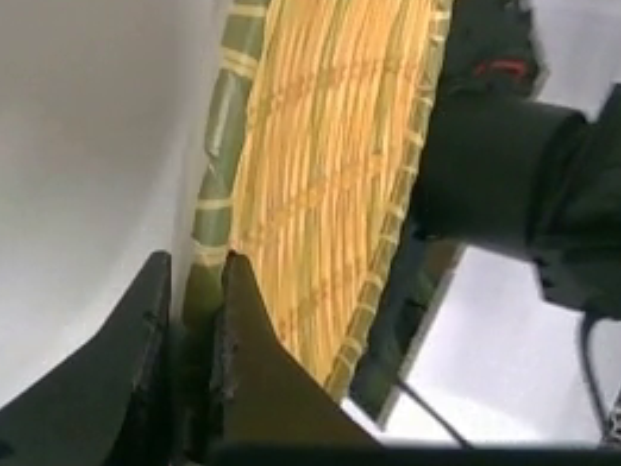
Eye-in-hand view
Q1. Tell me the distance between the camera and the surface at x=412, y=265.
A) 1098 mm
B) 1776 mm
C) 679 mm
D) 420 mm
A1. D)

Q2. What's the camera depth reading for the surface at x=600, y=215?
A) 709 mm
B) 472 mm
C) 315 mm
D) 210 mm
A2. C)

Q3. Range to the surface at x=53, y=20?
A) 424 mm
B) 235 mm
A3. B)

Q4. Estimate the distance from the camera to the surface at x=291, y=181.
A) 313 mm
B) 505 mm
C) 194 mm
D) 120 mm
A4. C)

Q5. Distance, the surface at x=291, y=181 to the surface at x=600, y=215?
A) 156 mm
B) 86 mm
C) 284 mm
A5. A)

